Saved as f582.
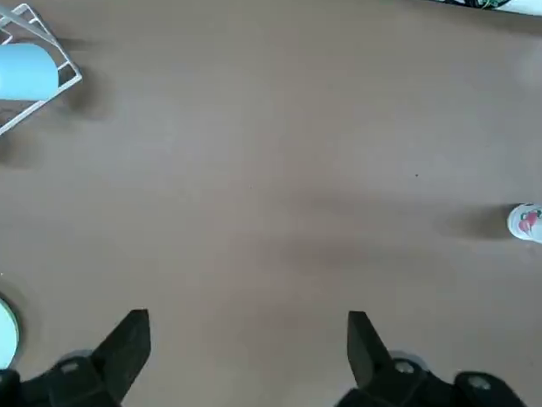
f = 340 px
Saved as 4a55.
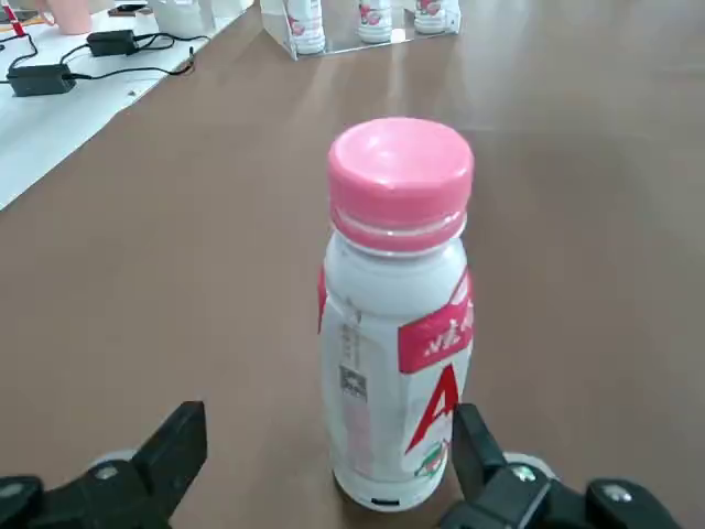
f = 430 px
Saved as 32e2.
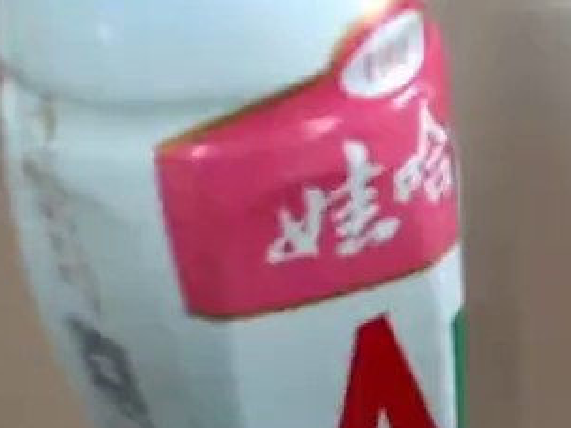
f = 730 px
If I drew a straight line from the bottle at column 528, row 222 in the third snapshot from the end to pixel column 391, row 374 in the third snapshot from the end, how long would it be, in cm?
around 63.7 cm
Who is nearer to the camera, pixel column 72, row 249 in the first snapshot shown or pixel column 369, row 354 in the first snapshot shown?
pixel column 369, row 354 in the first snapshot shown
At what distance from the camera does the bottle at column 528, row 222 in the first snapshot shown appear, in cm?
around 58.1 cm
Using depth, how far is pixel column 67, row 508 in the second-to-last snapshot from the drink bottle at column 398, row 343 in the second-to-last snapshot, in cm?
around 9.0 cm
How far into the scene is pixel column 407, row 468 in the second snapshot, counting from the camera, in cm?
around 18.6 cm
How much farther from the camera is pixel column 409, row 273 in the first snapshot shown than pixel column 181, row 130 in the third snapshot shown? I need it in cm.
56.4 cm
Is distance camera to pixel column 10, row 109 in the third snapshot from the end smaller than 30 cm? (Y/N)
N
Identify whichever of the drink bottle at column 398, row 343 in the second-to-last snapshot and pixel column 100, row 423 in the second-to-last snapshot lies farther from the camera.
pixel column 100, row 423 in the second-to-last snapshot
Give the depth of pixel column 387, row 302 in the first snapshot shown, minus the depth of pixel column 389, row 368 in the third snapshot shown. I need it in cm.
54.9 cm
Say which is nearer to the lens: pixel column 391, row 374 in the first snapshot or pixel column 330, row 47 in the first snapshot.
pixel column 391, row 374 in the first snapshot
